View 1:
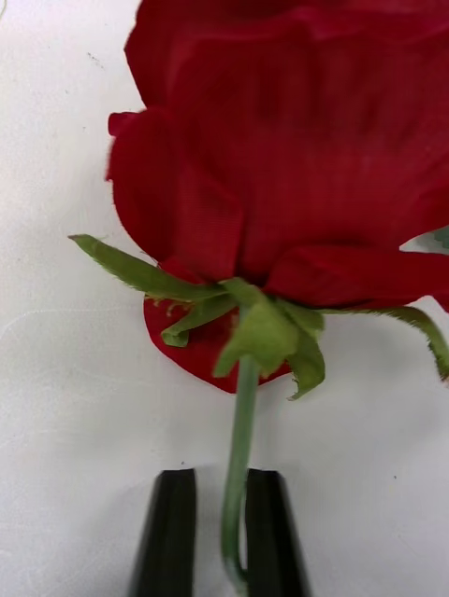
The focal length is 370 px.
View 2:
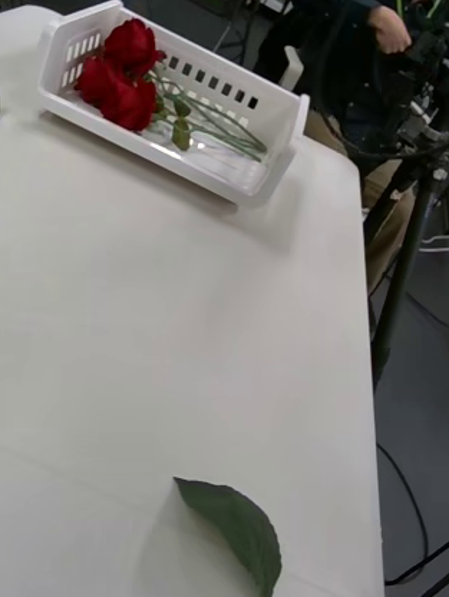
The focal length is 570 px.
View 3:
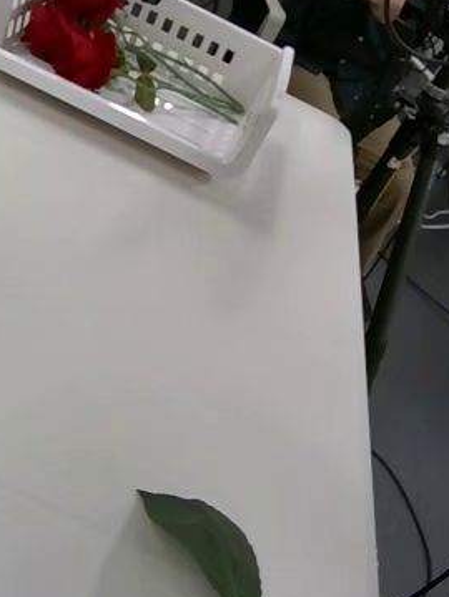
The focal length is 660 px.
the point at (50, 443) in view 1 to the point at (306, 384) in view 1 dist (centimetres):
8.0
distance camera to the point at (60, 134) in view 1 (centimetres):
11.6
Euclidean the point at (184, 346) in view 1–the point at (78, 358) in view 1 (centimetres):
3.2
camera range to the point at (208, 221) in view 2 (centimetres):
73.3
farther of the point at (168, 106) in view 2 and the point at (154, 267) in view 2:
point at (168, 106) in view 2
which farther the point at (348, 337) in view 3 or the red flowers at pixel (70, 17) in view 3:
red flowers at pixel (70, 17) in view 3
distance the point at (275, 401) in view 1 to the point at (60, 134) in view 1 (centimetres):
11.0
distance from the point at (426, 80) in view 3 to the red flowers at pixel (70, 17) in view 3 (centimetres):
65.6
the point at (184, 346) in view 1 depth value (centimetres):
11.3
